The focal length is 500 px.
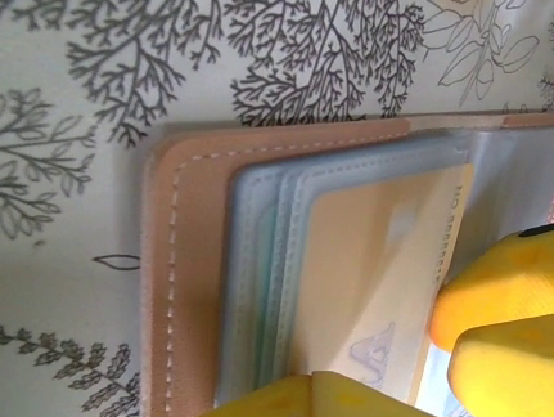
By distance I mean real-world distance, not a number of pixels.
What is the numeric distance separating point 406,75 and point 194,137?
0.053 metres

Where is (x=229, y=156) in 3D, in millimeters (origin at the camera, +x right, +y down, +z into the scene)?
(-7, -8, 75)

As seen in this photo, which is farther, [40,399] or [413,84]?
[413,84]

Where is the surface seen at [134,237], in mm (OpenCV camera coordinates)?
(-20, 4, 73)

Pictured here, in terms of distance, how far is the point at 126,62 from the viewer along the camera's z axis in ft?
0.209

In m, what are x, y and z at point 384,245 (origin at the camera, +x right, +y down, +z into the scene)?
(0.023, 0.008, 0.107)

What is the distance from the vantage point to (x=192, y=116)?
0.072 meters

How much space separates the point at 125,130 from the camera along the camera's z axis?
0.218 ft

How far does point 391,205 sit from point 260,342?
0.040m

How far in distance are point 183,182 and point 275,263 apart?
0.90 inches

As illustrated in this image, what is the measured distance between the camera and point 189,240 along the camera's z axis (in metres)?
0.075

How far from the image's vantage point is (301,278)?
9.1 centimetres

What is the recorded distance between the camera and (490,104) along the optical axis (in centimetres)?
13.2

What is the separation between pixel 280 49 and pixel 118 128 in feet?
0.094

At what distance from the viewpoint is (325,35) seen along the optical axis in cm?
8.4

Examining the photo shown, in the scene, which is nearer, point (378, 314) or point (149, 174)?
point (149, 174)

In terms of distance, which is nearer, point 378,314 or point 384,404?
point 384,404

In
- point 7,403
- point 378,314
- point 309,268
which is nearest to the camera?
point 7,403

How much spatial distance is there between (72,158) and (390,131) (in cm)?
6.2

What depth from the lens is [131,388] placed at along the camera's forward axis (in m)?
0.082

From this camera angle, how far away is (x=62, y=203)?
6.4 centimetres

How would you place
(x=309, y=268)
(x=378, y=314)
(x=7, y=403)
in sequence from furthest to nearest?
(x=378, y=314) > (x=309, y=268) > (x=7, y=403)
